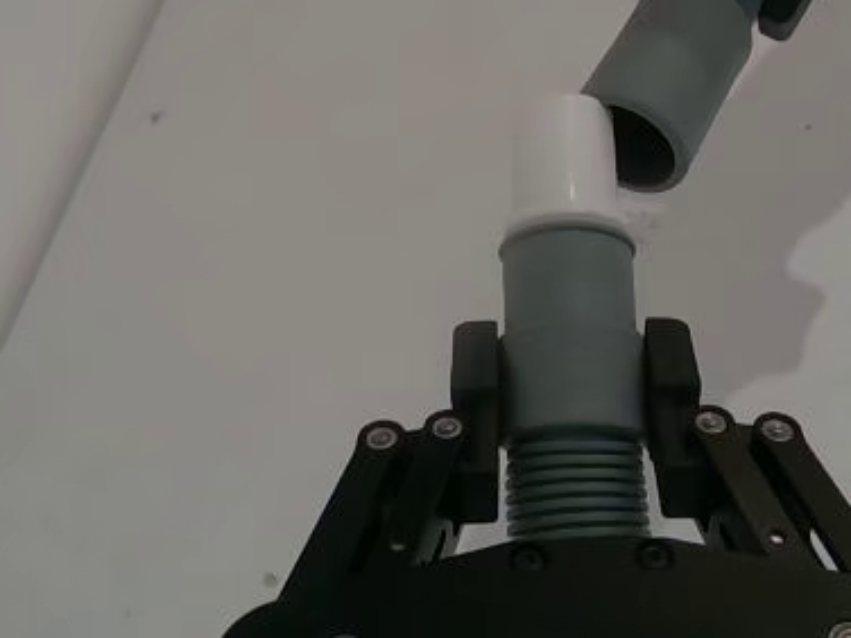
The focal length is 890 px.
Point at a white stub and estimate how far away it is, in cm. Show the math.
Location: (564, 161)
Endpoints: (513, 168), (614, 163)
Apparent size = sqrt((614 - 513)**2 + (168 - 163)**2) = 101 px
True size ~ 2.0 cm
Depth = focal length * true size / apparent size = 890 * 2.0 / 101 = 17.6 cm
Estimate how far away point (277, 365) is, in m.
0.360
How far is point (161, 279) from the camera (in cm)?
40.9
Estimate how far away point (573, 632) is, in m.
0.111
